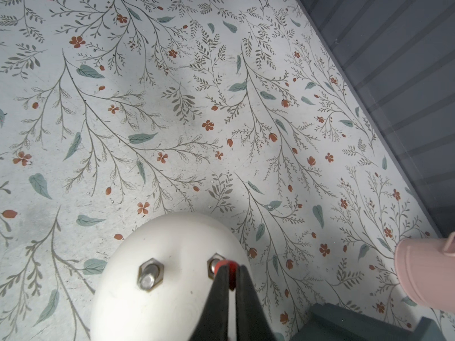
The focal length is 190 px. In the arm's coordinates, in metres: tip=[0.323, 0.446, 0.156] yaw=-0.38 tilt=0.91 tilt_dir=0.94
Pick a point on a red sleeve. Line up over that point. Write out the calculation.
Red sleeve: at (229, 264)
Spot straight below the gripper: (196, 264)
Gap right in the image ≈ -0.004 m
Gap up in the image ≈ 0.005 m
Image right, in the arm's axes = (cos(yaw), sin(yaw)) = (cos(-0.38), sin(-0.38)) = (0.929, -0.371)
Image up, in the arm's axes = (-sin(yaw), cos(yaw)) = (0.371, 0.929)
Move = gap right * image right + gap up * image up = -0.004 * (0.929, -0.371) + 0.005 * (0.371, 0.929) = (-0.002, 0.006) m
New position = tip + move = (0.323, 0.446) + (-0.002, 0.006) = (0.321, 0.452) m
Length of the move = sqrt((-0.002)^2 + 0.006^2) = 0.006 m
Lined up to begin with (within 0.02 m)? 0.006 < 0.02, so yes
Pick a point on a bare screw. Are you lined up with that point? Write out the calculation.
Bare screw: at (148, 277)
Spot straight below the gripper: (196, 264)
Gap right in the image ≈ -0.041 m
Gap up in the image ≈ -0.001 m
Image right, in the arm's axes = (cos(yaw), sin(yaw)) = (cos(-0.38), sin(-0.38)) = (0.929, -0.371)
Image up, in the arm's axes = (-sin(yaw), cos(yaw)) = (0.371, 0.929)
Move = gap right * image right + gap up * image up = -0.041 * (0.929, -0.371) + (-0.001) * (0.371, 0.929) = (-0.038, 0.014) m
New position = tip + move = (0.323, 0.446) + (-0.038, 0.014) = (0.285, 0.460) m
Length of the move = sqrt((-0.038)^2 + 0.014^2) = 0.040 m
Lined up (within 0.02 m)? 0.040 >= 0.02, so no
